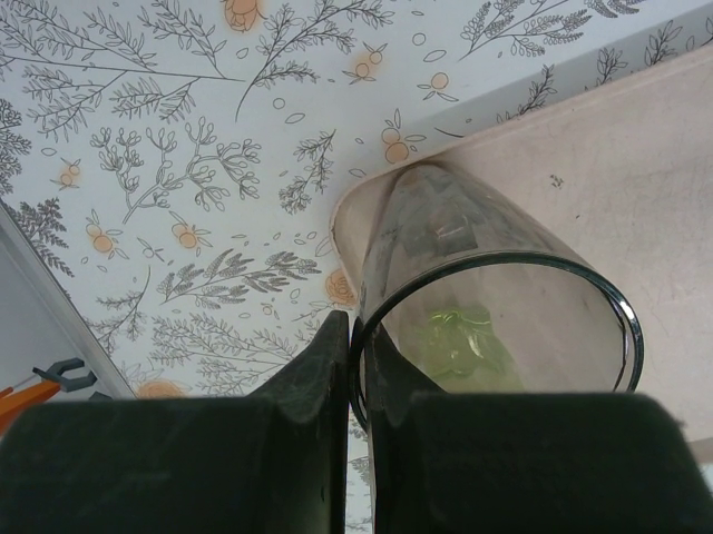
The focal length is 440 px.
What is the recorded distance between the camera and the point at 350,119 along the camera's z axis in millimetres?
236

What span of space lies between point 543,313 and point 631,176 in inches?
4.84

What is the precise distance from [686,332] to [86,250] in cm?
38.6

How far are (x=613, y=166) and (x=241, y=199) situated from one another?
8.22 inches

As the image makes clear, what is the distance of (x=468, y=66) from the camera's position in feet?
0.72

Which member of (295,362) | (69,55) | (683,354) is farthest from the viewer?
(683,354)

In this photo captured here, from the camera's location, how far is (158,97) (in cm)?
23.9

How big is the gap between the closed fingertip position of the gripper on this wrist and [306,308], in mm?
142

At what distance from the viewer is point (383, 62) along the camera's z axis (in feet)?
0.73

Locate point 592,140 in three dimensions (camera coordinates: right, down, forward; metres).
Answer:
(0.126, -0.067, 0.228)

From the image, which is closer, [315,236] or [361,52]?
[361,52]

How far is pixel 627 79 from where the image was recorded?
21.5 centimetres

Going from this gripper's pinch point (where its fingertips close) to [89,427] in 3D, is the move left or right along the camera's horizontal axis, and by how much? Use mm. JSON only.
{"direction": "left", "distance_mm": 21}

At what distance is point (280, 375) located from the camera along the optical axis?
91 millimetres

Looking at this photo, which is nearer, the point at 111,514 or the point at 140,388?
the point at 111,514

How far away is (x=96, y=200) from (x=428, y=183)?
0.668 ft

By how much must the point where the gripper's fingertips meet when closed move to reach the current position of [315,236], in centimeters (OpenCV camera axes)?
(-2.3, -3.8, 11.7)

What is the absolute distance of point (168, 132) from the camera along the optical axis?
24.7cm

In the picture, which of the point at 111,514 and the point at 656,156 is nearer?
the point at 111,514

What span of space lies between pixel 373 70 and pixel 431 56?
30 mm

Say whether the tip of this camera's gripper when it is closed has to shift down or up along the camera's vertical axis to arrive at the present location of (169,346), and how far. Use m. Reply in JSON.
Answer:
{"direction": "down", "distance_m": 0.037}

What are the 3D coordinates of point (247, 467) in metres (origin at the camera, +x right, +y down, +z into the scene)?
(-0.008, 0.015, 0.033)

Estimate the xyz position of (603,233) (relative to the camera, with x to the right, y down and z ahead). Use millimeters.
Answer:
(144, -20, 248)

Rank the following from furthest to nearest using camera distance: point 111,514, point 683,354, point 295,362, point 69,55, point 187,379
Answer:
1. point 187,379
2. point 683,354
3. point 69,55
4. point 295,362
5. point 111,514

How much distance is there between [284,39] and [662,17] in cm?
18.3

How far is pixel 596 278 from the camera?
11.1 cm

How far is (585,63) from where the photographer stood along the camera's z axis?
216 mm
